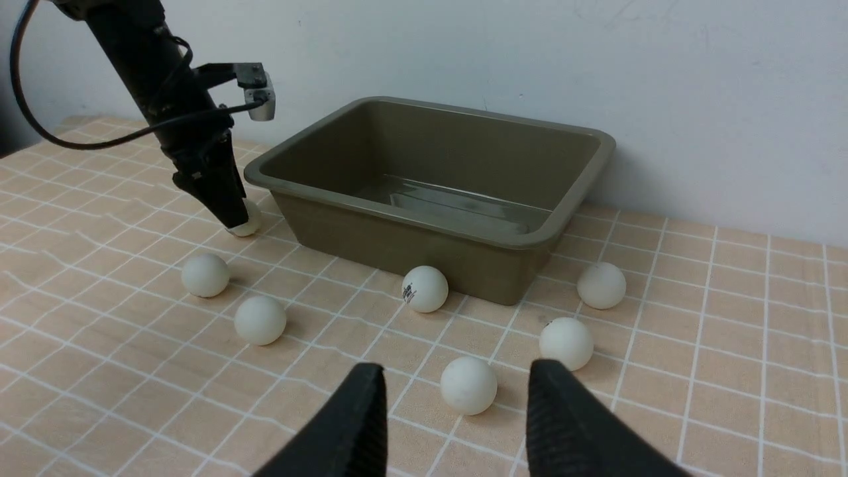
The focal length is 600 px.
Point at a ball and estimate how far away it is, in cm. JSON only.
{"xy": [469, 379], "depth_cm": 41.3}
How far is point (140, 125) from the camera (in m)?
0.90
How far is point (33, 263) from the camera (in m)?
0.61
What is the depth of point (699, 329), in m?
0.50
